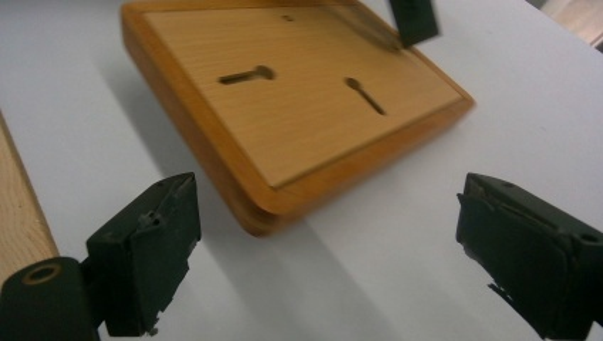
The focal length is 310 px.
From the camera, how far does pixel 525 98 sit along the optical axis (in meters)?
0.25

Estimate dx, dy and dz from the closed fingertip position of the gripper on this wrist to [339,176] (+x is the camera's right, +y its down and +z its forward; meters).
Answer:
(0.007, -0.004, 0.019)

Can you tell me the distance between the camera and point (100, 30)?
0.584ft

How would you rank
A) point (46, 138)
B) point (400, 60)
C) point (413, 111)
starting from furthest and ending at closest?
point (400, 60), point (413, 111), point (46, 138)

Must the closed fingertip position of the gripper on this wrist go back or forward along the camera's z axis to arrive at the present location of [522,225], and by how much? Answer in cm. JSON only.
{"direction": "back", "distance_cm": 4.4}

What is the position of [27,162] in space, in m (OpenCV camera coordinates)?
(-0.115, -0.003, 0.129)

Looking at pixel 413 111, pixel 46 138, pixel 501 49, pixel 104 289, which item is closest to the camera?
pixel 104 289

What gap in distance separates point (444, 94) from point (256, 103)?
12.3cm

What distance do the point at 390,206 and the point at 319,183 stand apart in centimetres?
5.6

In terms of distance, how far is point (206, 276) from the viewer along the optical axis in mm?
124

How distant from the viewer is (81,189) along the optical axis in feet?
0.43

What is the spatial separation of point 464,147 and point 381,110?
74 mm

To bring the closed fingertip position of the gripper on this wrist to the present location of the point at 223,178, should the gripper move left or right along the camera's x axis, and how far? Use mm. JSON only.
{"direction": "left", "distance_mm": 38}

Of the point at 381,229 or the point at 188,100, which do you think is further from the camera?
the point at 381,229

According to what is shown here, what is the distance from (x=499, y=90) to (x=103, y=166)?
283 millimetres

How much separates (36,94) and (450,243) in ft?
0.71

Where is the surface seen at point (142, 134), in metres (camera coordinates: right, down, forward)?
(-0.078, -0.018, 0.151)

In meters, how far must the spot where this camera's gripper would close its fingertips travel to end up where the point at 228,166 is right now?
0.04

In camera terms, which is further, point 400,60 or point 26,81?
point 400,60

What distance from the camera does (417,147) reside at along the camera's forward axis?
7.55 inches

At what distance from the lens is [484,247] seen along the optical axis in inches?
3.13

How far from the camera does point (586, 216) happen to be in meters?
0.19

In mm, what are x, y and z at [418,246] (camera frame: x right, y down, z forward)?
(59, 38, 155)

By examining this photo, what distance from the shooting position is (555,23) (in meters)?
0.36

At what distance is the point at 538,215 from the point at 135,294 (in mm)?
87

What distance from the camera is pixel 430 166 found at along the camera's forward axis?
0.607 ft

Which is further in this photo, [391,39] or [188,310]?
[391,39]
